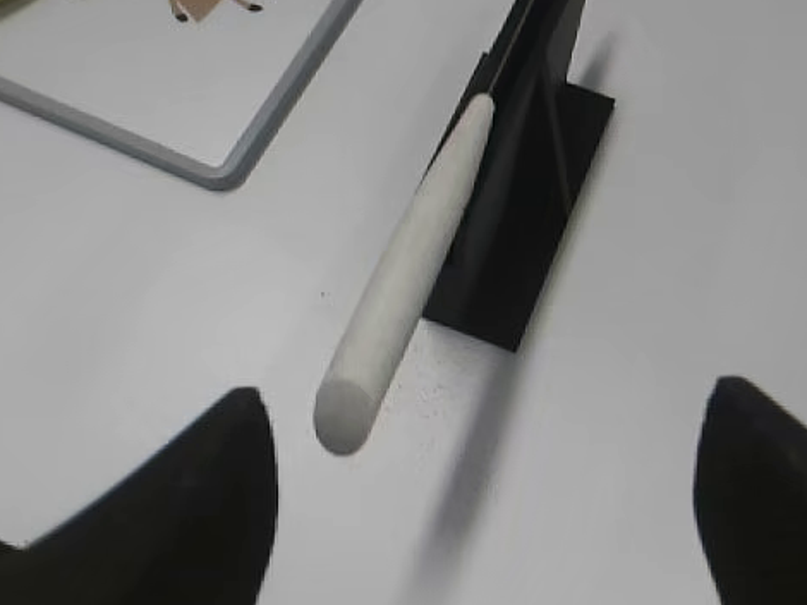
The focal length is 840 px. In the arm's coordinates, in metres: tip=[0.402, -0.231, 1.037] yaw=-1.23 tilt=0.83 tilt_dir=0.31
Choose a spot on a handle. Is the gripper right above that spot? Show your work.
Handle: pixel (406, 281)
Spot straight below the gripper: (467, 573)
Error right in the picture: about -0.020 m
Error up in the picture: about 0.075 m
Picture right, in the arm's axes = (cos(yaw), sin(yaw)) = (cos(-1.23), sin(-1.23)) = (0.334, -0.942)
Picture up, in the arm's axes = (-sin(yaw), cos(yaw)) = (0.942, 0.334)
Move = error right * picture right + error up * picture up = -0.020 * (0.334, -0.942) + 0.075 * (0.942, 0.334) = (0.064, 0.044) m
Goal = tip + move = (0.402, -0.231) + (0.064, 0.044) = (0.466, -0.187) m
Length of the move = sqrt(0.064^2 + 0.044^2) = 0.078 m
Lined up (within 0.02 m)? 0.078 >= 0.02, so no
